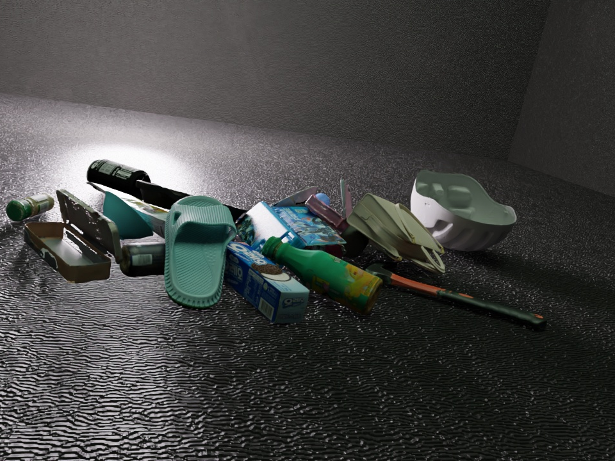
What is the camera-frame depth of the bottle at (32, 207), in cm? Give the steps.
Edge pixels: (6, 212), (54, 202)
True size parallel to the image plane ~ 9.8 cm
Size in pixels = sqrt((54 - 6)**2 + (212 - 202)**2) = 49 px
Focal length ~ 590 px
Depth = focal length * true size / size in pixels = 590 * 9.8 / 49 = 118.0 cm
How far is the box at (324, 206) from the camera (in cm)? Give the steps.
Edge pixels: (320, 193), (341, 232)
True size parallel to the image plane ~ 10.1 cm
Size in pixels = sqrt((341 - 320)**2 + (232 - 193)**2) = 44 px
Depth = focal length * true size / size in pixels = 590 * 10.1 / 44 = 135.4 cm
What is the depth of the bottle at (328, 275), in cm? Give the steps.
Edge pixels: (263, 244), (376, 300)
True size parallel to the image plane ~ 21.4 cm
Size in pixels = sqrt((376 - 263)**2 + (300 - 244)**2) = 126 px
Depth = focal length * true size / size in pixels = 590 * 21.4 / 126 = 100.2 cm
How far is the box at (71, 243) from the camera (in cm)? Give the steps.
Edge pixels: (38, 222), (104, 279)
True size parallel to the image plane ~ 14.7 cm
Size in pixels = sqrt((104 - 38)**2 + (279 - 222)**2) = 87 px
Depth = focal length * true size / size in pixels = 590 * 14.7 / 87 = 99.7 cm
